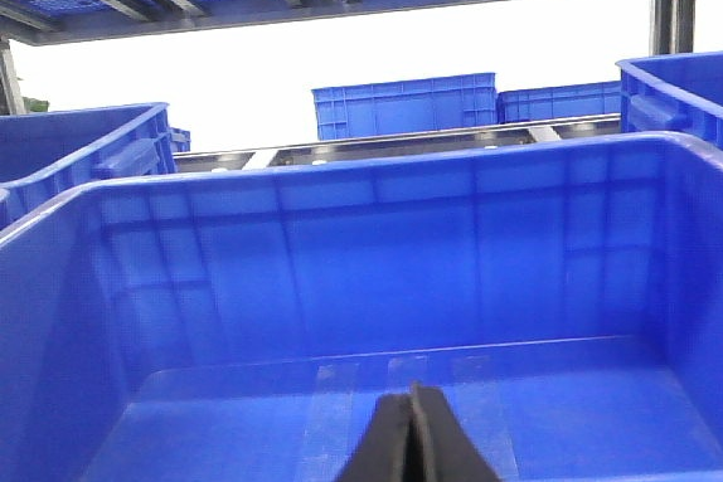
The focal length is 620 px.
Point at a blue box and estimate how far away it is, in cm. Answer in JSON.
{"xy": [460, 101], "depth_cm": 147.0}
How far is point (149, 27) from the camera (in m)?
1.991
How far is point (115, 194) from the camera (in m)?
0.443
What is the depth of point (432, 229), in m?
0.451
